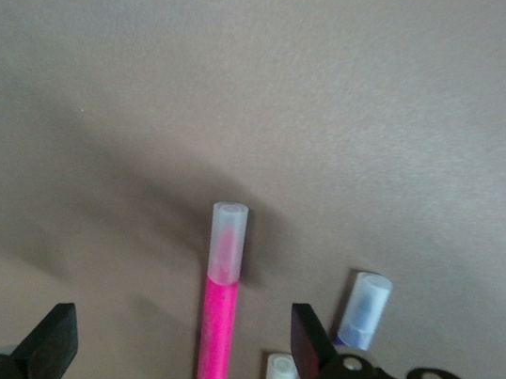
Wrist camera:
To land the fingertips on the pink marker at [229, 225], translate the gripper 2 centimeters to the right, 5 centimeters up and 0 centimeters back.
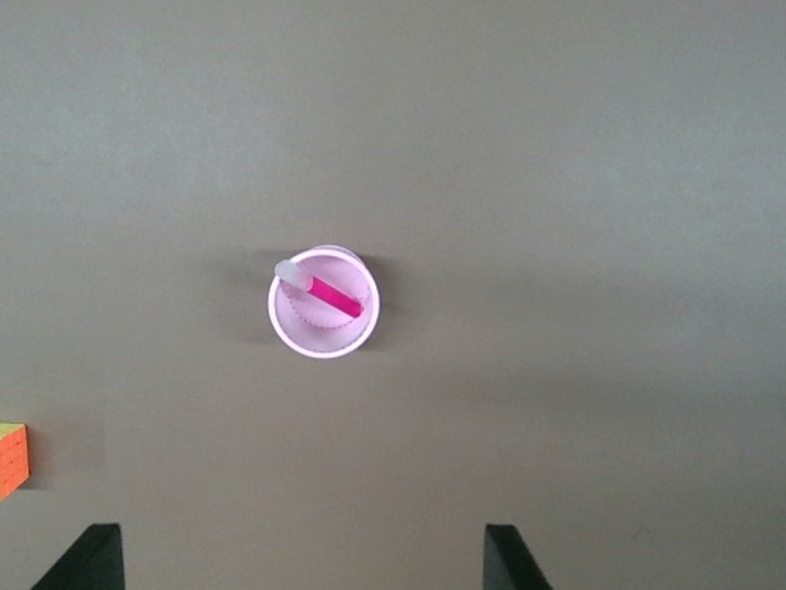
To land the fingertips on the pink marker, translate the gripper 3 centimeters to the left, 8 centimeters up and 33 centimeters forward.
